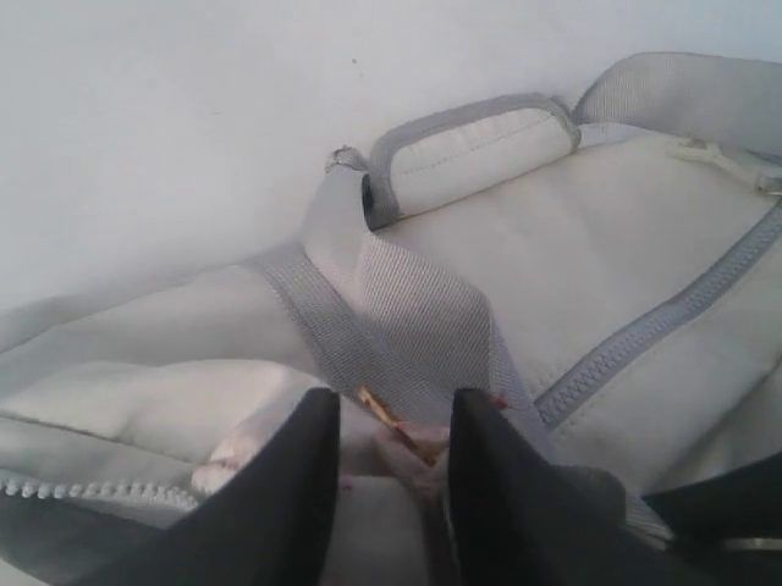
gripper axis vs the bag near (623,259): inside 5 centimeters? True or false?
False.
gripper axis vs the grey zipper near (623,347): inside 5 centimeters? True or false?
False.
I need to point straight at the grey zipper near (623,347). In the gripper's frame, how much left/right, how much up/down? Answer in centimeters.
8.0 right / 2.8 down
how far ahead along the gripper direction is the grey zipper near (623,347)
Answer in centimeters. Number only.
8.6
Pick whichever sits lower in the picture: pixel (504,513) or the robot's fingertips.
Pixel (504,513).
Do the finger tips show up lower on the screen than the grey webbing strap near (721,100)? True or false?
True.
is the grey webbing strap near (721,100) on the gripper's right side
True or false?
True.
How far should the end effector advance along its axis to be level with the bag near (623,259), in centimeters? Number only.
12.5
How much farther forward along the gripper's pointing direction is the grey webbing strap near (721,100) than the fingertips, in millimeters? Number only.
173
